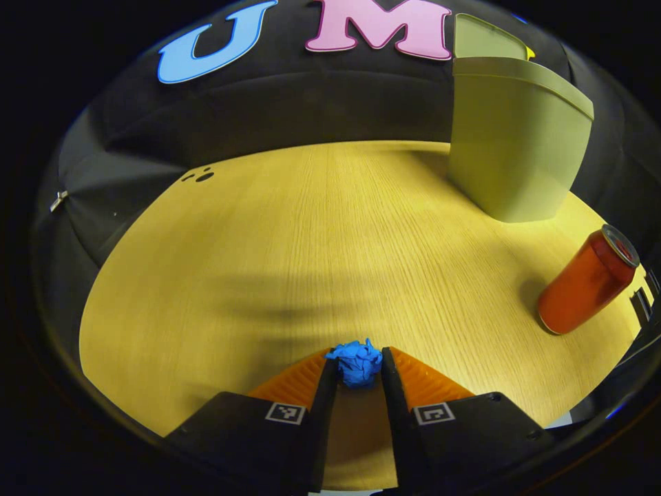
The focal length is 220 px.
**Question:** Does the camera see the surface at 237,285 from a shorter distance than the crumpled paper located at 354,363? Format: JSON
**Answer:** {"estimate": false}

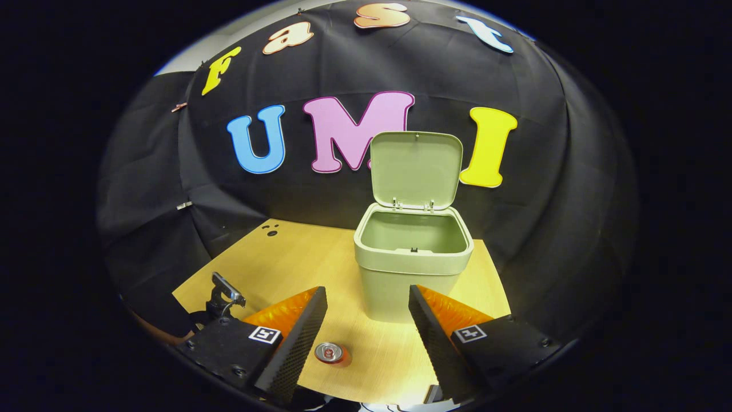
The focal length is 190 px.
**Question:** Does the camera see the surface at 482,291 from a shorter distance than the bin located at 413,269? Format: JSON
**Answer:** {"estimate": false}

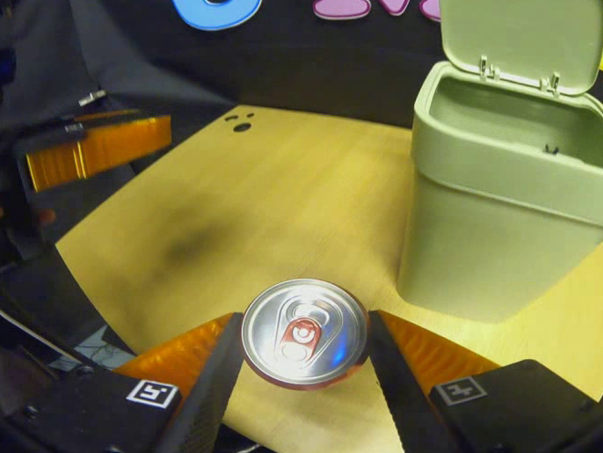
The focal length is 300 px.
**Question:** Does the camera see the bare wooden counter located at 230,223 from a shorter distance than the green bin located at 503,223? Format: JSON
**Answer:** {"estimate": false}

